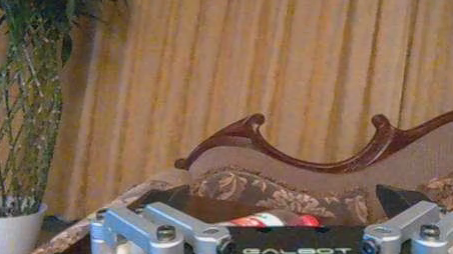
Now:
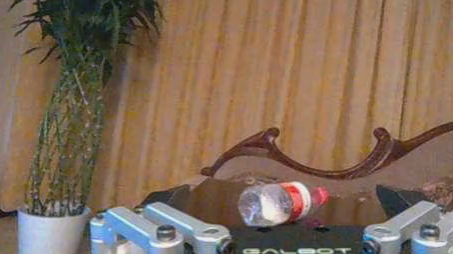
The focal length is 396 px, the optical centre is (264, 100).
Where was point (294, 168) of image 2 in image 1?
[280, 160]
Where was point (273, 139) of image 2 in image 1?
[257, 127]
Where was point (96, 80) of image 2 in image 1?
[51, 58]
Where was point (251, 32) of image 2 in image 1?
[234, 6]
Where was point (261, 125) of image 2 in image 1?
[244, 111]
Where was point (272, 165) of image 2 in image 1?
[255, 157]
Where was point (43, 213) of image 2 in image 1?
out of view
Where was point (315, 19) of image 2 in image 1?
out of view
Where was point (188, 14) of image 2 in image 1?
out of view
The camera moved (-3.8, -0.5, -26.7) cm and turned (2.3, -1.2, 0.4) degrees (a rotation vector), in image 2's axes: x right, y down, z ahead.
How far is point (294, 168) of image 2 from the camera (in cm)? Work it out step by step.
Same point in image 1: (280, 160)
Lens distortion: small
Without the rotation = (280, 160) rotated by (-2.3, 1.2, -0.4) degrees = (289, 176)
Disparity in y = 176 - 168 = 8 px, too small to triangulate
Depth ≈ 201.9 cm
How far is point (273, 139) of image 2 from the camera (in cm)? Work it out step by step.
Same point in image 1: (257, 127)
Lens distortion: small
Without the rotation = (257, 127) rotated by (-2.3, 1.2, -0.4) degrees = (266, 143)
Disparity in x = 266 - 273 = -7 px, too small to triangulate
Depth ≈ 205.8 cm
